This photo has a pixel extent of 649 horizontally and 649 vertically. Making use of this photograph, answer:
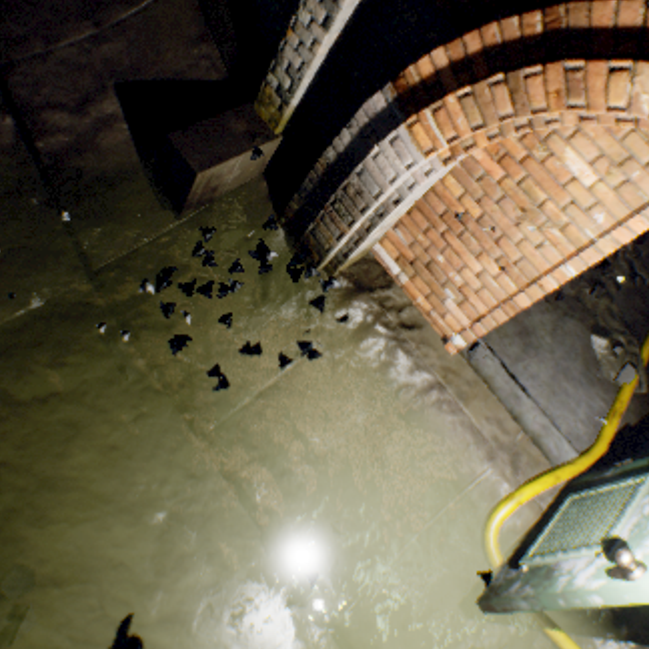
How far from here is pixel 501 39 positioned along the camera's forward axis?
2.63 metres

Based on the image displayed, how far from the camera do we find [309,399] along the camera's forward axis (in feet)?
14.1

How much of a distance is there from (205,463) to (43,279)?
1.53m

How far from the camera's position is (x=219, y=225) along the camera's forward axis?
442 centimetres

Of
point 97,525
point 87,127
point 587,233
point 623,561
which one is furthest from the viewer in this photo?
point 87,127

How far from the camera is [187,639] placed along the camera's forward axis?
3696 mm

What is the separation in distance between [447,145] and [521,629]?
291cm

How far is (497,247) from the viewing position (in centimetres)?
381

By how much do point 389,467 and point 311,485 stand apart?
0.52 metres

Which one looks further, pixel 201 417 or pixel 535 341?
pixel 535 341

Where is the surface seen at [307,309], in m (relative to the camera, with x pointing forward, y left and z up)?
(4.40, 0.12, 0.14)

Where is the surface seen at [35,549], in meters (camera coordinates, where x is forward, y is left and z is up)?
(3.53, 1.52, -1.13)

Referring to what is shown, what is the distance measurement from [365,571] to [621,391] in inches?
93.0

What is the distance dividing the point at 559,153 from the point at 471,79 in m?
0.70

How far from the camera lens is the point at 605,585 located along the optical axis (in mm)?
3145

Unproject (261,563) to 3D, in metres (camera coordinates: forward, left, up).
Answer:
(4.00, 0.38, -1.33)

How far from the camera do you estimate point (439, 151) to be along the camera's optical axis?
310cm

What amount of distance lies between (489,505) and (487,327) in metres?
1.10

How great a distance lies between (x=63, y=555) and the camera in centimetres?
358

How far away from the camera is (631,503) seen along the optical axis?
3.54 m

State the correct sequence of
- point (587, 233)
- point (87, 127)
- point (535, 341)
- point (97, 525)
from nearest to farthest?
point (587, 233) → point (97, 525) → point (87, 127) → point (535, 341)

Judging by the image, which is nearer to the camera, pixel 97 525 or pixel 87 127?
pixel 97 525
